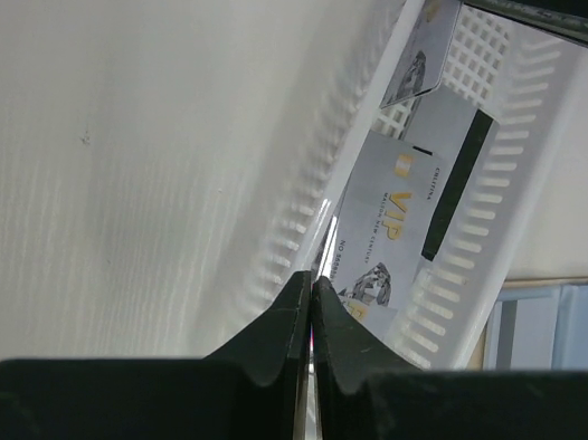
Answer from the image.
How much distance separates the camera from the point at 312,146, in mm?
Approx. 225 mm.
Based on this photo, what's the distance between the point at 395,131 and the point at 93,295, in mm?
Approx. 170 mm.
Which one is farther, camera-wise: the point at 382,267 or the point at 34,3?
The point at 382,267.
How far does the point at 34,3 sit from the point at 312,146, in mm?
Approx. 134 mm.
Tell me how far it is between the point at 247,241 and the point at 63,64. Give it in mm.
Approx. 112 mm.
